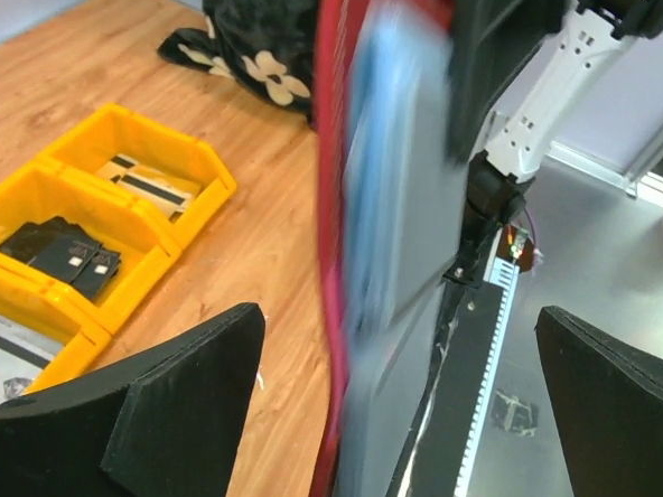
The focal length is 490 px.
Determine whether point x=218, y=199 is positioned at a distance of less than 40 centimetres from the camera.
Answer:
No.
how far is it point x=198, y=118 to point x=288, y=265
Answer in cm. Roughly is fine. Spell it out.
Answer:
Twenty-nine centimetres.
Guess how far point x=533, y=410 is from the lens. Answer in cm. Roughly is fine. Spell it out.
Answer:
Fifty-five centimetres.
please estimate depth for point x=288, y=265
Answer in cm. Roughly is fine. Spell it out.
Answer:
Sixty-three centimetres.
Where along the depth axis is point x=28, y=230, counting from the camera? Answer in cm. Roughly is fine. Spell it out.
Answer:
Fifty-eight centimetres.
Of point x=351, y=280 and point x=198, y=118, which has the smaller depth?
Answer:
Point x=351, y=280.
